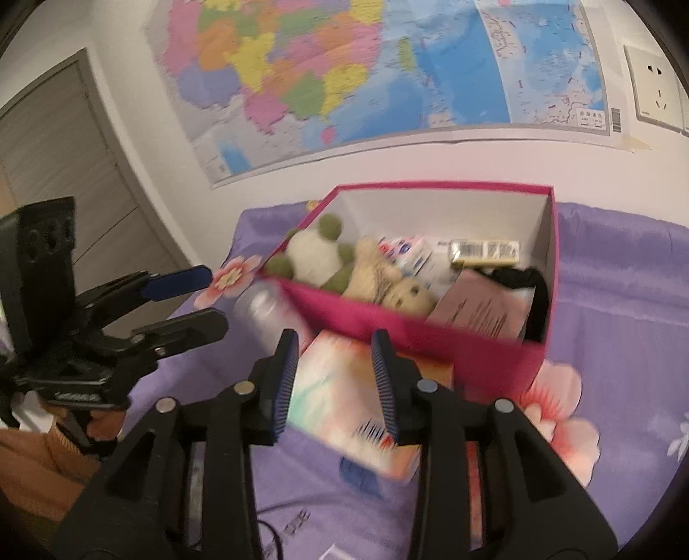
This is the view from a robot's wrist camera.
What's the distance to the spot at (353, 56) from the camera position? Tell me briefly. Answer: That's 26.3 cm.
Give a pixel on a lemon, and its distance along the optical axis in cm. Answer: I can't find the lemon in this picture.
Where in the image can you see the pink open box? Answer: (473, 357)
I'd like the distance from the camera to the tan teddy at (387, 284). Tell me briefly. Answer: About 22.0 cm.
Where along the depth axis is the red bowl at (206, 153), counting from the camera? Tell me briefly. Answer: This photo doesn't show any red bowl.
how far is it the spot at (408, 65) to the spot at (421, 325)
Tell me briefly. Answer: The distance is about 29.4 cm.
